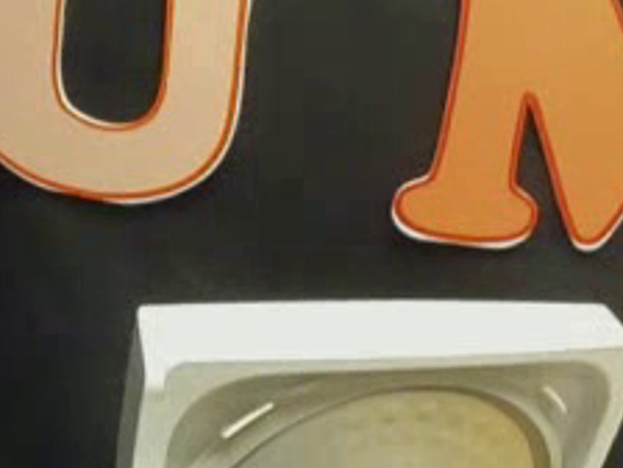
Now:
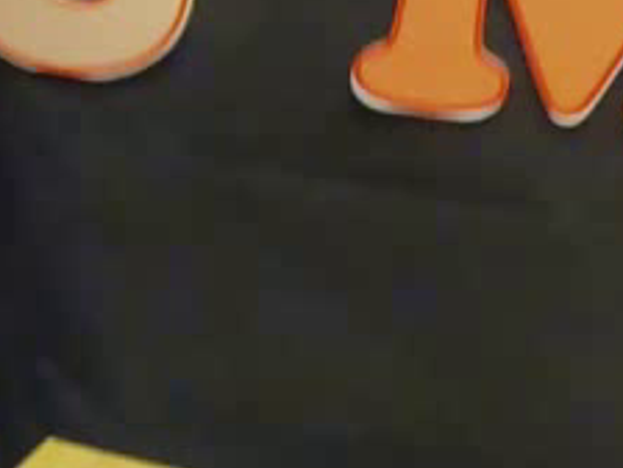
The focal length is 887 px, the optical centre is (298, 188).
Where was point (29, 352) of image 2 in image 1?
[10, 465]
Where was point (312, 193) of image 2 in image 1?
hidden
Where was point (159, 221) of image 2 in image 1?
hidden
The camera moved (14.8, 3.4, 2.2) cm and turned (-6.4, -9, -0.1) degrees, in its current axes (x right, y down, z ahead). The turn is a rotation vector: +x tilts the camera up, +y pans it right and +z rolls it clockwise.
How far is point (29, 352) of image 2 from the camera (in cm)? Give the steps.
Match in image 1: (10, 465)
Lens distortion: too large to triangulate
Depth ~ 96.8 cm
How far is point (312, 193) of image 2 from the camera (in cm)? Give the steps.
Match in image 1: hidden, so can't triangulate
Depth ~ 73.5 cm
